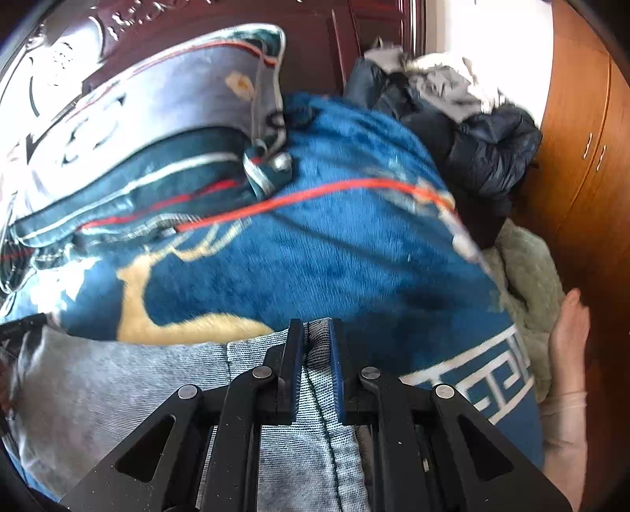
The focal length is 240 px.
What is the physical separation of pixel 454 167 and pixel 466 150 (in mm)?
43

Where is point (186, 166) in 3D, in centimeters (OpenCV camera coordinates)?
(-13.7, -10.4, 22.2)

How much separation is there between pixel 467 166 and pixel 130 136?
21.94 inches

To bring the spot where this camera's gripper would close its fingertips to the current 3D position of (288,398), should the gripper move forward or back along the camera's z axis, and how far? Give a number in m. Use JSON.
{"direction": "back", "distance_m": 0.059}

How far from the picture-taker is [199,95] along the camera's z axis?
233 mm

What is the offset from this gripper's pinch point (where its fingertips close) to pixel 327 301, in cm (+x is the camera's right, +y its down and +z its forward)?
(0.9, -1.1, 3.2)

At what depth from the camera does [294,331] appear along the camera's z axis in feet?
0.356

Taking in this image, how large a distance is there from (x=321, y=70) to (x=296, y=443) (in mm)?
530

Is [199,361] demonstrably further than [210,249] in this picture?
No

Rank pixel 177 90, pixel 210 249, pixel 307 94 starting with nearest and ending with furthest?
pixel 210 249
pixel 177 90
pixel 307 94

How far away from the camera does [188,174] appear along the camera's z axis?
0.735 ft

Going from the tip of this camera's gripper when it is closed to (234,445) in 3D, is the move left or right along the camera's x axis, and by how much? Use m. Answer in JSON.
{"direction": "left", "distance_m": 0.020}

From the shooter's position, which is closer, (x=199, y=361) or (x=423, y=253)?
(x=199, y=361)

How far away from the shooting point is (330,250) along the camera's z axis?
0.183m

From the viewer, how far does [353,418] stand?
2.54 inches

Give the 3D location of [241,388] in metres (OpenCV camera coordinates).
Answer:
(-0.023, 0.040, 0.069)

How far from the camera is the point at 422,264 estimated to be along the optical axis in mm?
174

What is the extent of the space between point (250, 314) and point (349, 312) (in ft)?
0.220

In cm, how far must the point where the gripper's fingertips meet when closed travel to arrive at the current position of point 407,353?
6.1

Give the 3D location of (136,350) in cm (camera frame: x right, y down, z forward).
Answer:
(-13.0, 6.4, 13.6)

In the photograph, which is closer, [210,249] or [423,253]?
[423,253]

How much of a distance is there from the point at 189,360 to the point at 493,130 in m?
0.543

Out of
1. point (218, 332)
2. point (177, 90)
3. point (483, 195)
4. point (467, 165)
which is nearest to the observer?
point (218, 332)

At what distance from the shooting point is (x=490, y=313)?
15.9cm

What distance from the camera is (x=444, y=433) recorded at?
1.87 inches

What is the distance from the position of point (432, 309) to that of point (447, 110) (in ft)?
1.263

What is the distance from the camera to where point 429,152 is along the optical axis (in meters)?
0.354
